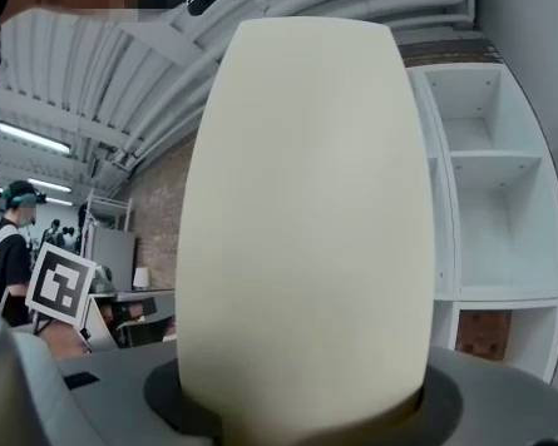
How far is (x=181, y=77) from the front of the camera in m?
1.123

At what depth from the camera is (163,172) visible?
198.5 centimetres

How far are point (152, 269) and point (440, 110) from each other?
2414mm

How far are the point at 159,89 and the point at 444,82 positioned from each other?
232.3 centimetres

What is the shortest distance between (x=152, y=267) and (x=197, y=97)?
1624 millimetres

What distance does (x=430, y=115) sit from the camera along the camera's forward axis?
0.356m

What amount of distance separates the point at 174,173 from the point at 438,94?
206.8cm

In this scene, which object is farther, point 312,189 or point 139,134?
point 139,134

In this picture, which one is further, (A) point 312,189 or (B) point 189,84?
(B) point 189,84

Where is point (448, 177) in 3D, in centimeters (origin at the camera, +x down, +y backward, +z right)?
(-10.4, -31.6, 36.8)

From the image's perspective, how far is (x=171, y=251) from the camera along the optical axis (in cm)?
154.4

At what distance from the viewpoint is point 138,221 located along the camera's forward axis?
2220mm

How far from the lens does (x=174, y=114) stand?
4.865ft

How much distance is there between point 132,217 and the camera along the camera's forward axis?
95.48 inches

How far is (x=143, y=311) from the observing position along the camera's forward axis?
17.7 centimetres

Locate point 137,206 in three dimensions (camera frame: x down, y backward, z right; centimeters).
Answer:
(-23.9, -237.1, -198.1)

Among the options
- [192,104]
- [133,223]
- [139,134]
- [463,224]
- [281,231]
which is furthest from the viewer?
[133,223]

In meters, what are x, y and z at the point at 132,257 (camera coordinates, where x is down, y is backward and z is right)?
(0.404, -2.026, -1.791)

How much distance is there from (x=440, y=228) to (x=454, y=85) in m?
0.480

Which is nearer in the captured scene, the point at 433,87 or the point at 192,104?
the point at 433,87

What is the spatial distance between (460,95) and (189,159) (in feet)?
6.216

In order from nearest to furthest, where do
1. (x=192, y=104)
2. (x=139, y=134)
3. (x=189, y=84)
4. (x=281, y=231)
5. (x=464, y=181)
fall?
(x=281, y=231) → (x=464, y=181) → (x=189, y=84) → (x=192, y=104) → (x=139, y=134)

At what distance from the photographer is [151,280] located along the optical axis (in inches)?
68.66
